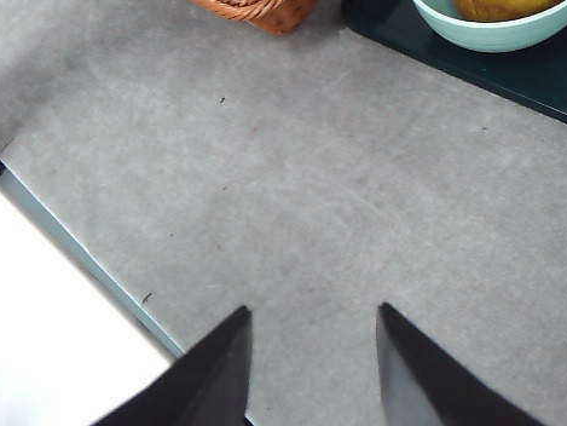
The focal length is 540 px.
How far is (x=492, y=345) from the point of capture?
0.949ft

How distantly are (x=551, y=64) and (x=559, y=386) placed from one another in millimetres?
192

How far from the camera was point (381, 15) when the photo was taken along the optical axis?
0.397 meters

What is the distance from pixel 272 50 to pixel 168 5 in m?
0.130

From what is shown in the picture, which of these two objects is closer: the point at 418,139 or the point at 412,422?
the point at 412,422

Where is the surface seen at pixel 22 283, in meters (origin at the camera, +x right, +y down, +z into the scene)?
(-0.198, 0.054, 0.431)

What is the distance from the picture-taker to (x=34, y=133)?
0.495 metres

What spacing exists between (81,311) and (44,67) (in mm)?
257

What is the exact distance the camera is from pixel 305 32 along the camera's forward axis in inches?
16.59

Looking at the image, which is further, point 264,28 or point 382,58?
point 264,28

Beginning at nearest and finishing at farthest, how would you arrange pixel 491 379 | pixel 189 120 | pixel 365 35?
pixel 491 379
pixel 365 35
pixel 189 120

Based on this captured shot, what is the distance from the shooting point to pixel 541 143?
31.9 centimetres

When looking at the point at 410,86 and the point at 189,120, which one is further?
the point at 189,120

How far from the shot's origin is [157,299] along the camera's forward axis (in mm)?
381

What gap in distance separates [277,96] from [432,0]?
12.8 centimetres

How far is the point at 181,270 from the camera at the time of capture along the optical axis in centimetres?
38.2

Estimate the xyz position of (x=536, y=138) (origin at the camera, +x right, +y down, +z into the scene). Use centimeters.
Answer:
(15.2, -4.5, 32.1)

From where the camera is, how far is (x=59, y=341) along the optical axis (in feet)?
1.301

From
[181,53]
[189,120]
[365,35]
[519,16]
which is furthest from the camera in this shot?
[181,53]

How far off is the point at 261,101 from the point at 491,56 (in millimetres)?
166

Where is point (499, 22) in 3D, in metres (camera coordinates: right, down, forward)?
(0.121, -0.107, 0.298)

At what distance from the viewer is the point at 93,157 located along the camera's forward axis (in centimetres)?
45.6

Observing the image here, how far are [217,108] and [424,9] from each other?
17.8 cm
